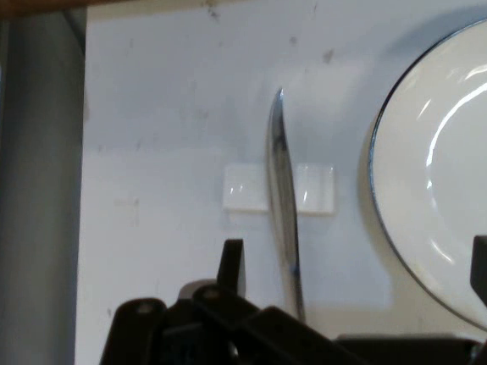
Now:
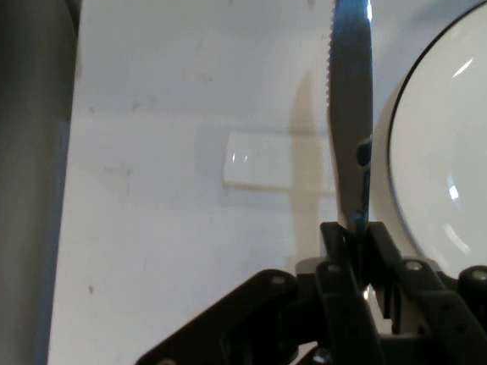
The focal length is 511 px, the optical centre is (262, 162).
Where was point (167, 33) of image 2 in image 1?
[164, 75]
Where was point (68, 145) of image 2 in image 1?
[81, 182]
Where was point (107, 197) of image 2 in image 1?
[119, 229]
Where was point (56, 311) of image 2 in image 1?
[79, 336]
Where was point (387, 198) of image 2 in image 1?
[373, 216]
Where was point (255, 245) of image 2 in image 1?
[255, 265]
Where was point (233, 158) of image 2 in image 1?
[230, 188]
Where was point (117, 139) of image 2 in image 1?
[125, 174]
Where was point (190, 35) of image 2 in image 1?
[186, 75]
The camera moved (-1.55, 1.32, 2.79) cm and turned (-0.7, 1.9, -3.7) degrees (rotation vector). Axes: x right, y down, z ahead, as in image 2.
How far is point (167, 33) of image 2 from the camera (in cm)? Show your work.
In image 1: (164, 75)
Lens distortion: small
Corrected for the turn = (164, 75) rotated by (0.7, -1.9, 3.7) degrees = (152, 61)
Shift in y = 61 - 33 = 28 px
Pixels from centre = 61 - 162 = -101 px
Depth = (focal length * move down - pixels from centre * move ahead) / shift = (511 * 1.32 - (-101) * 2.79) / 28 = (674.52 - (-281.79)) / 28 = 956.31 / 28 = 34.2 cm
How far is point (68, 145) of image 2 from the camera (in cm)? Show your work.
In image 1: (81, 182)
Lens distortion: small
Corrected for the turn = (81, 182) rotated by (0.7, -1.9, 3.7) degrees = (61, 164)
Shift in y = 164 - 145 = 19 px
Pixels from centre = 164 - 162 = 2 px
Depth = (focal length * move down - pixels from centre * move ahead) / shift = (511 * 1.32 - 2 * 2.79) / 19 = (674.52 - 5.58) / 19 = 668.94 / 19 = 35.2 cm
